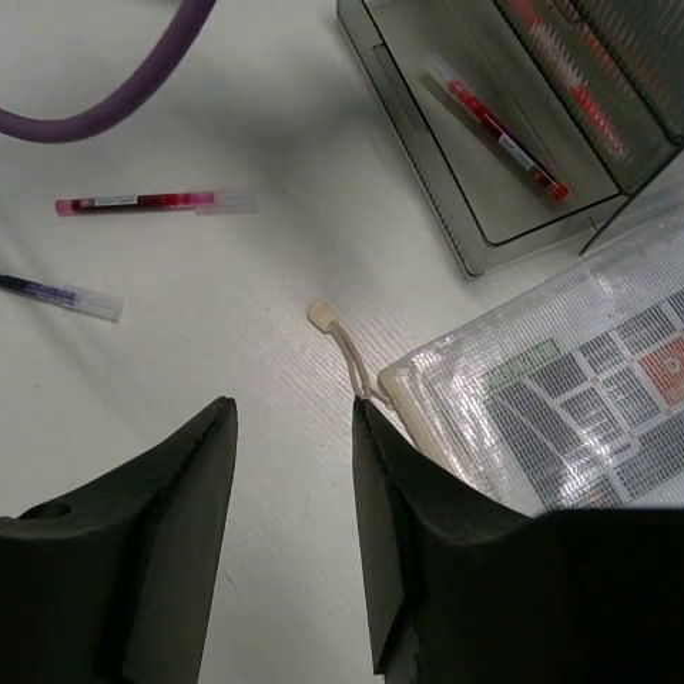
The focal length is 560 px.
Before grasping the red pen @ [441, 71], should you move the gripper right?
yes
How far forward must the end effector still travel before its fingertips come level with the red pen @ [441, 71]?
337 mm forward.
